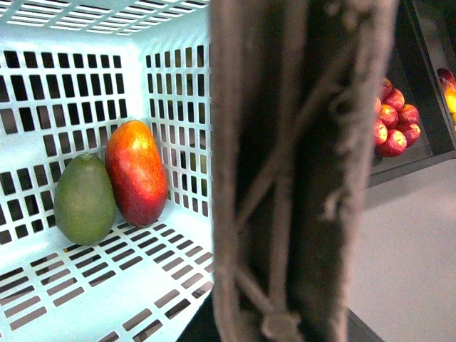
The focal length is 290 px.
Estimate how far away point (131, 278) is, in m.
0.255
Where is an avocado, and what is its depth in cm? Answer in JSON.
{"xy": [84, 199], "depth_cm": 26.3}
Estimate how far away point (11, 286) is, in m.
0.248
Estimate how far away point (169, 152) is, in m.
0.317
